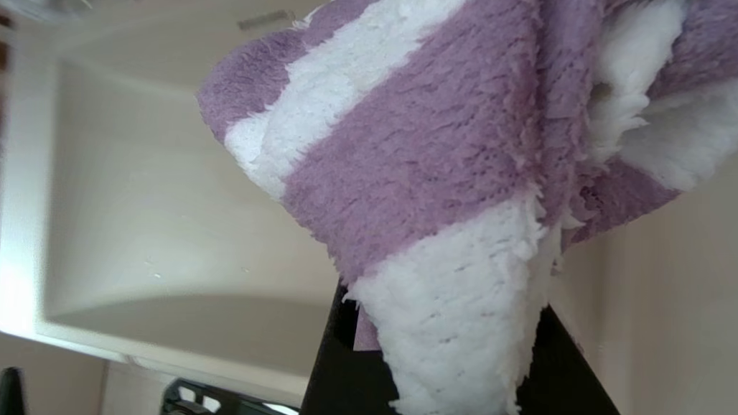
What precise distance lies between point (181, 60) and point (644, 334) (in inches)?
19.32

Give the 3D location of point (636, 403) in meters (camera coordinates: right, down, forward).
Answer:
(0.170, 0.124, 0.280)

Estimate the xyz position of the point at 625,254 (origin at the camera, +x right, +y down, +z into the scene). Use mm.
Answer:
(166, 30, 289)

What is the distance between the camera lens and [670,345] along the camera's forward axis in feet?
0.89

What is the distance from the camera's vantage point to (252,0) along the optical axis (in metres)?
0.43

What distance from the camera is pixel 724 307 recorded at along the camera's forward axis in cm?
25.8

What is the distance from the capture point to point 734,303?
25.6cm

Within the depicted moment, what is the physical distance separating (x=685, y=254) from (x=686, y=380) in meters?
0.08

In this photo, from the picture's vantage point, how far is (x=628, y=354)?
0.934 feet

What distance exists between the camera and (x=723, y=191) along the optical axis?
262 millimetres

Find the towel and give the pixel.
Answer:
(446, 141)

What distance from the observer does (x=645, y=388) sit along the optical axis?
0.911 feet

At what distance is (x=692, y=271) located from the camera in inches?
10.56
